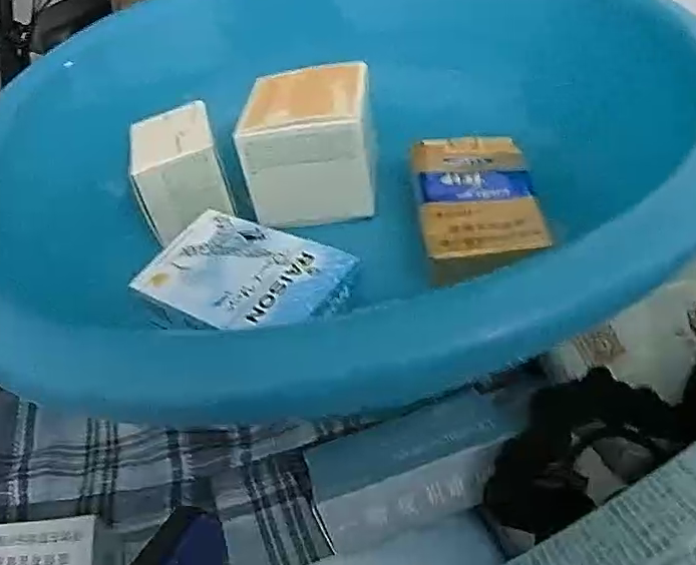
Would point (688, 355) be more than 0.09 m from the camera in this shot?
yes

Range to point (582, 527)? Tell me briefly.
The camera is 0.132 m from point (582, 527).

From this vantage point, how far off is point (60, 66)? Tell me briefly.
Its depth is about 0.299 m.

Which is farther away in this picture, point (28, 505) or point (27, 161)? Tell me briefly.
I'd go with point (27, 161).

How much more distant from the viewpoint is point (130, 141) than point (613, 292)? Tell me briefly.
It's 0.205 m deeper.

Measure how far point (613, 292) and point (28, 505) are from each other. Tell me briefly.
Around 0.228 m.

For the log: distance between point (130, 141) and point (60, 66)? Tell me briefly.
Close to 0.061 m.

